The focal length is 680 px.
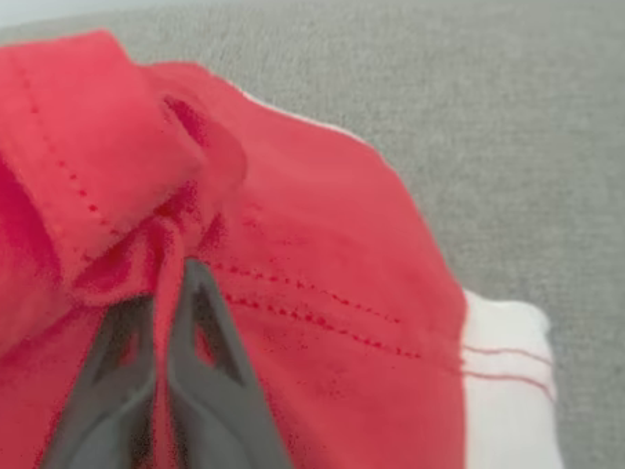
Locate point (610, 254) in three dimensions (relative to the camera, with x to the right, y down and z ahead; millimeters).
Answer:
(80, 6, 205)

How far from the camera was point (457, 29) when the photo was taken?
0.920 feet

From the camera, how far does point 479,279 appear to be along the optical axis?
198 millimetres

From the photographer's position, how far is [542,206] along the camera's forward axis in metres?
0.216

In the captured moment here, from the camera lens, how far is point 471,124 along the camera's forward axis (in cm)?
24.2

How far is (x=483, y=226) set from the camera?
0.211 metres

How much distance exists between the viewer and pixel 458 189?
221mm

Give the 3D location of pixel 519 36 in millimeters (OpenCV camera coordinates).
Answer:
(75, -74, 275)

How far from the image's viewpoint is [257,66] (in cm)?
26.8

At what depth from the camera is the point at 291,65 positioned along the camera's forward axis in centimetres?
26.8

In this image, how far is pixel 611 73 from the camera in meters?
0.260

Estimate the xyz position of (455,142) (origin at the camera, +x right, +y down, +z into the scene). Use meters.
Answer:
(0.045, -0.030, 0.235)
